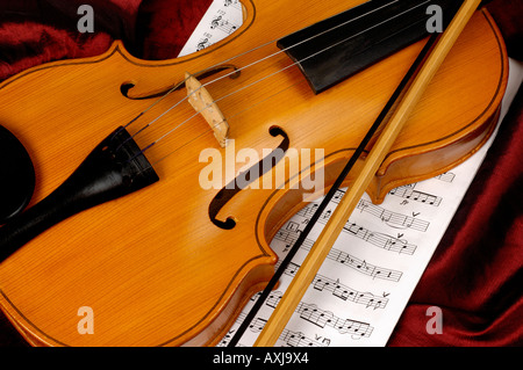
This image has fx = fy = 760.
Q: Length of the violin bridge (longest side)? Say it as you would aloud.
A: four centimetres
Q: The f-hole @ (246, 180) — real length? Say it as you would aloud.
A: six centimetres
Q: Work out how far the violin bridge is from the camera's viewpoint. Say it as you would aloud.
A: forty-one centimetres
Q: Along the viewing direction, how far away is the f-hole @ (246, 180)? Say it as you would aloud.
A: forty-one centimetres
